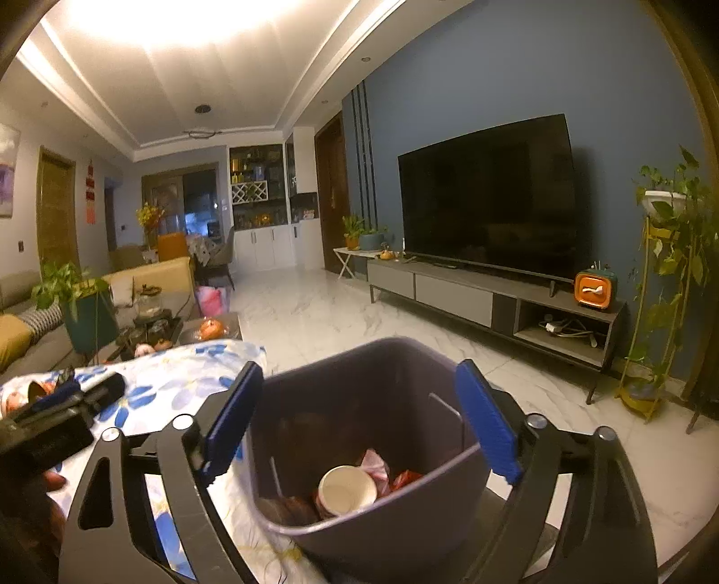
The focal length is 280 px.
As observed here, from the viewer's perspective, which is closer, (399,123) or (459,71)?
(459,71)

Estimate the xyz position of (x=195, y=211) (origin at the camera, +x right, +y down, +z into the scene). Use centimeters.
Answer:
(-289.9, -150.2, 418.6)

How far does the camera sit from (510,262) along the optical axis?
1.406 meters

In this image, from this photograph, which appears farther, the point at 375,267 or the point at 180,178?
the point at 180,178

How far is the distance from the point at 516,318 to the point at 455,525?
3.847 feet

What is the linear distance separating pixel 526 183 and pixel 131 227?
5.475 meters

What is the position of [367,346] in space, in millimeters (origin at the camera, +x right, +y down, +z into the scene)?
(12, 69, 371)

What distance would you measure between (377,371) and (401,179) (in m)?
2.053

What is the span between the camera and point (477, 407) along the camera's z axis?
88 mm

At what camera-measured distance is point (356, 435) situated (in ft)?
1.207

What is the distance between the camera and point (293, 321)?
7.350ft

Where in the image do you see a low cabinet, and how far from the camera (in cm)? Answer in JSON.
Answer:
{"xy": [494, 296], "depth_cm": 127.0}

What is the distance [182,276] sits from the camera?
1.844 m

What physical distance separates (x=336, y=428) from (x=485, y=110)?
1.912m

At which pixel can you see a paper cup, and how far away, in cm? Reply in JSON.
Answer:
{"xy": [347, 490], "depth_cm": 28.4}

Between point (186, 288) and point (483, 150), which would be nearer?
point (483, 150)

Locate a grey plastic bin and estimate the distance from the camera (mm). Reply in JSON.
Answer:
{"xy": [404, 516], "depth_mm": 153}

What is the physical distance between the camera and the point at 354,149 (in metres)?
3.012

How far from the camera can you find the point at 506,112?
1238 millimetres

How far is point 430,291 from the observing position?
173.0cm

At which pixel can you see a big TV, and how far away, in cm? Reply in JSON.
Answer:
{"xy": [489, 197], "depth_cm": 143.0}

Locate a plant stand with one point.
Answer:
[642,405]

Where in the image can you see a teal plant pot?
(90,319)
